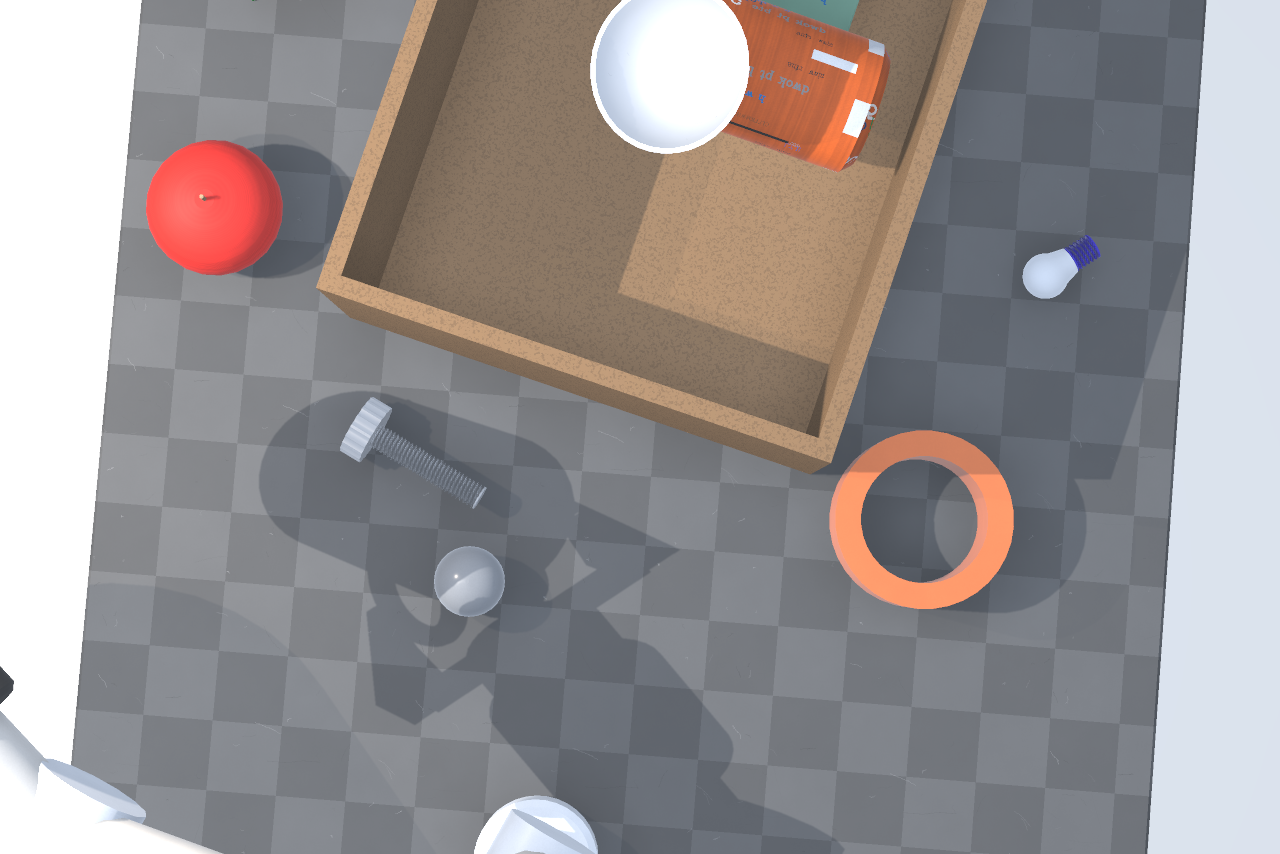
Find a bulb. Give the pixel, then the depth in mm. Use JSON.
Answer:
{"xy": [1058, 267], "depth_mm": 1568}

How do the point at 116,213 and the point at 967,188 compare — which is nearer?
the point at 967,188

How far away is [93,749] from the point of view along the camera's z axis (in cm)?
157.7

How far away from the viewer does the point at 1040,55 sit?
1.602 metres

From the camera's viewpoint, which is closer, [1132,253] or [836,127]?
[836,127]

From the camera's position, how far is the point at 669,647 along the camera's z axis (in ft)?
5.187

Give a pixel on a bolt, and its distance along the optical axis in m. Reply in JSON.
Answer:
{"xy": [404, 452], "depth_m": 1.564}

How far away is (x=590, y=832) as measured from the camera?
1546 mm

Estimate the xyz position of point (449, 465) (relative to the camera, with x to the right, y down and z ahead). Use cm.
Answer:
(-11.7, 2.4, 158.7)

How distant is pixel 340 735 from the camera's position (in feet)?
5.177

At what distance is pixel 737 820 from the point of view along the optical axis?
1575mm

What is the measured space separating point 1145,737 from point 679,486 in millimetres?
324

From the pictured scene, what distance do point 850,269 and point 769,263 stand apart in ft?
0.165

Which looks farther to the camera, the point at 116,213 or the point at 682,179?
the point at 116,213

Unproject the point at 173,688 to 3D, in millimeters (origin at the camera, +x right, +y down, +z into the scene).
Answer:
(-286, 160, 1579)

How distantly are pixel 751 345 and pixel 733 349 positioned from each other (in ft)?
0.037

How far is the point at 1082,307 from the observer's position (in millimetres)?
1593

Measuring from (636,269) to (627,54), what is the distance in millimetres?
164

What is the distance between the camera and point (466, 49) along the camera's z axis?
159.8cm
